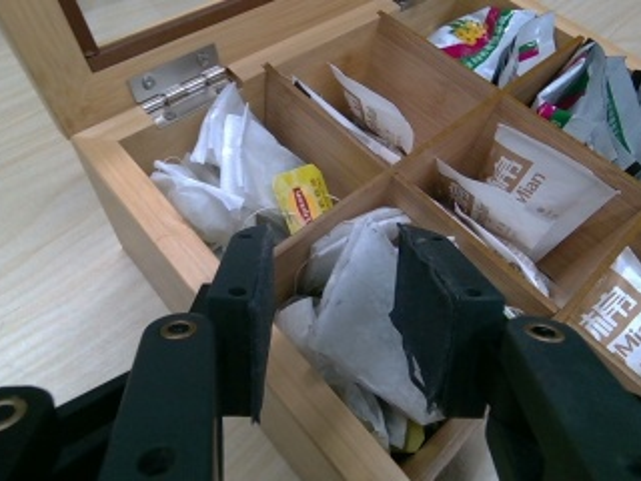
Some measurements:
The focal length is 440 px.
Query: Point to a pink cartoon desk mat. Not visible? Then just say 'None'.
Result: None
Query: What's the depth to the white sachet at pixel x=357, y=301? Not visible? Then just say 'None'.
Result: About 4.1 inches.
